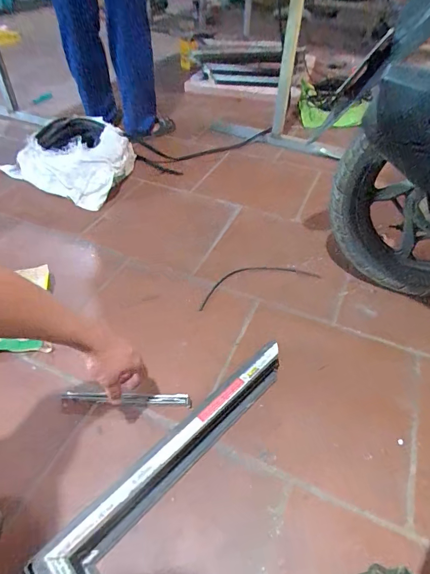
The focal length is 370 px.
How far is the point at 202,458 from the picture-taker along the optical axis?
680 mm

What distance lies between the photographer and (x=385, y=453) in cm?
69.8

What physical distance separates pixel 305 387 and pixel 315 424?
0.083 meters

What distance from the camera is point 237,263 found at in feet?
3.523

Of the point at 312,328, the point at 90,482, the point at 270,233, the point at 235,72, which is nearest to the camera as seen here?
the point at 90,482

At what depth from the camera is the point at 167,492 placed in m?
0.640

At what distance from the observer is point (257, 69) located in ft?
7.726

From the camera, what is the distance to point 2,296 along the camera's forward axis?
0.415 metres

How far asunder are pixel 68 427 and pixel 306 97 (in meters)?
2.154

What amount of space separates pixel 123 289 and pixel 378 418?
69.3 cm

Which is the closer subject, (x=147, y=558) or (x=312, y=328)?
(x=147, y=558)

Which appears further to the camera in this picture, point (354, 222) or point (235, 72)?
point (235, 72)

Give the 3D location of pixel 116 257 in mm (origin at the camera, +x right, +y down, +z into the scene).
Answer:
(-271, -82, 1017)

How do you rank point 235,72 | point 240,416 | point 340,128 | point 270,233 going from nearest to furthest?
point 240,416
point 270,233
point 340,128
point 235,72

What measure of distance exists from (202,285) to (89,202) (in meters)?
0.541

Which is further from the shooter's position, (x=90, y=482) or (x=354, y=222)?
(x=354, y=222)

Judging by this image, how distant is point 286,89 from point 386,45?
2.828 feet

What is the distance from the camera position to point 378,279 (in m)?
1.027

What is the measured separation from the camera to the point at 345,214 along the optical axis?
39.02 inches

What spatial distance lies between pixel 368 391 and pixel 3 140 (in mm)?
1712

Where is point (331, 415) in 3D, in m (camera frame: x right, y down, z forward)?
(0.240, 0.265, 0.760)

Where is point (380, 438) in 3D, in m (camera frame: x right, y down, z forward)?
(0.323, 0.296, 0.720)

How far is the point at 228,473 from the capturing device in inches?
26.20
